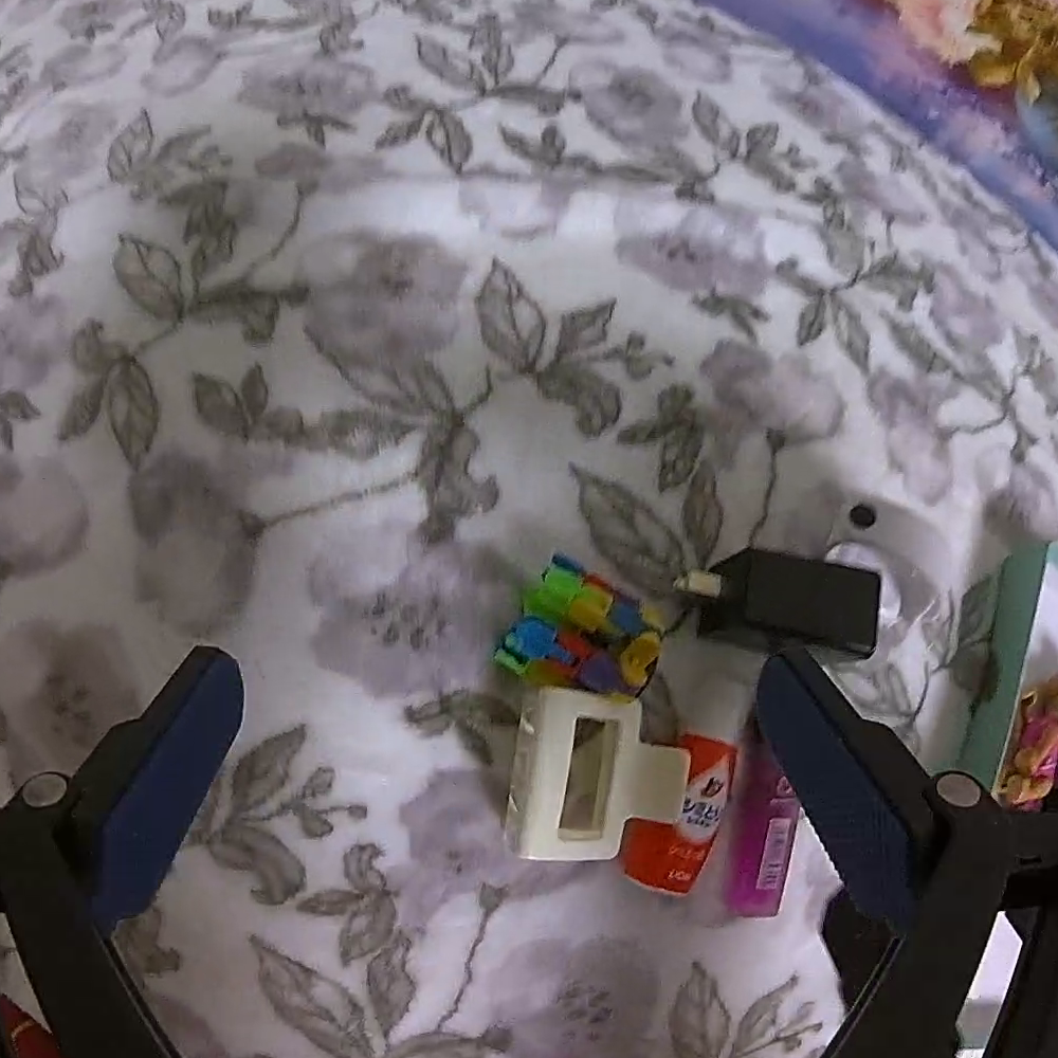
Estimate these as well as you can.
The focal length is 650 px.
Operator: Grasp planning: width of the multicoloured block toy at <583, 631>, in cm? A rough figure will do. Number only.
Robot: 4
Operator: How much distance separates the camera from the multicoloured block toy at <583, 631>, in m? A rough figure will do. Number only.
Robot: 0.18
